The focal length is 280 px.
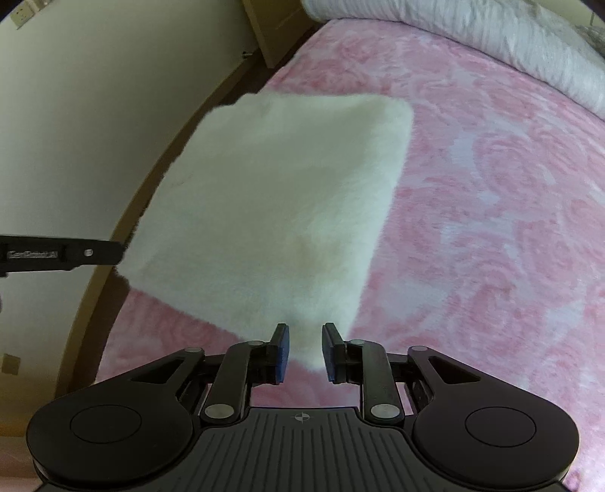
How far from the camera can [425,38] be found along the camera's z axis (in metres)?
0.397

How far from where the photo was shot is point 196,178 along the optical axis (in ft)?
0.864

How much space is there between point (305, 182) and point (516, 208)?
24.5cm

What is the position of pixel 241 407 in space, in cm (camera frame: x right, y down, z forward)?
(-1.5, 3.5, 6.1)

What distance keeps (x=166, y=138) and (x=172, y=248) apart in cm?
109.0

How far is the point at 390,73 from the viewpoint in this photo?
14.29 inches

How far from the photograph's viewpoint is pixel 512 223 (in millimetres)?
249

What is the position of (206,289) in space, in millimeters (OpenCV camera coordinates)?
(-81, 23, 228)

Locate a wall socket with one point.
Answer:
(24, 13)

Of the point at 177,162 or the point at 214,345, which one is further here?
the point at 177,162

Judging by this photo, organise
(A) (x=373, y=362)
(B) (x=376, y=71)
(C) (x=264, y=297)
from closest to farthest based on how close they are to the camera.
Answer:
(A) (x=373, y=362), (C) (x=264, y=297), (B) (x=376, y=71)

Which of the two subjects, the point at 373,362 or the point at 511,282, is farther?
the point at 511,282

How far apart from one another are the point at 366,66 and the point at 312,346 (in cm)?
43.1

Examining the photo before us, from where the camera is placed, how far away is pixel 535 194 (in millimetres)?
256

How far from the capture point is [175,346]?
0.250 metres

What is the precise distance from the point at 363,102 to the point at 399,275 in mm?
211

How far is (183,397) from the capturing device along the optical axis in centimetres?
6.5

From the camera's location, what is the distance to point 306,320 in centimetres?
21.5

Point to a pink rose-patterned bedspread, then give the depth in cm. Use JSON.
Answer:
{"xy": [491, 197], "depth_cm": 26.4}
